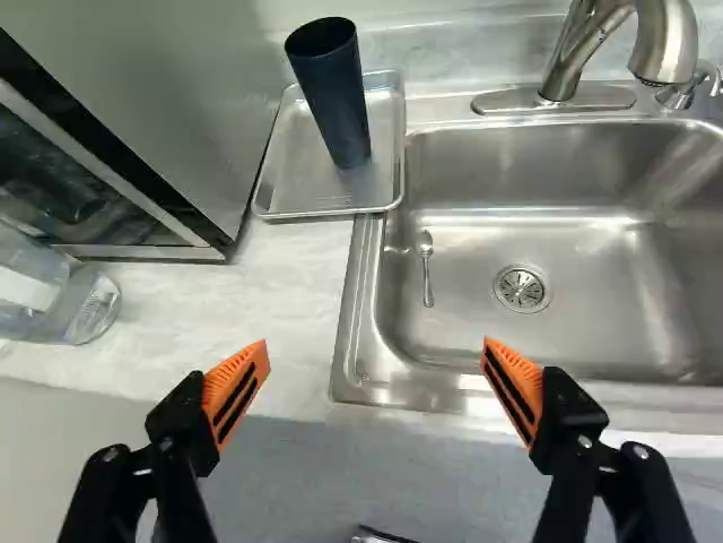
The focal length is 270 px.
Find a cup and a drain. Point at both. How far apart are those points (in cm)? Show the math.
Cup: at (331, 102), depth ≈ 34.4 cm
Drain: at (523, 287), depth ≈ 55.0 cm
Gap in the image plane ≈ 43.6 cm
Depth gap = 55.0 - 34.4 = 20.6 cm
Distance = √(gap in the image plane² + depth gap²) = √(43.6² + 20.6²) = 48.2 cm
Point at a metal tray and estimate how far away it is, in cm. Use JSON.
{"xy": [386, 170], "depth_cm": 42.2}
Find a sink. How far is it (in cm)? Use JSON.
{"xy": [368, 384], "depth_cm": 32.0}
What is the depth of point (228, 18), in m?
0.344
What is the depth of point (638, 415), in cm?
27.0
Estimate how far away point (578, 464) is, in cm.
9.5
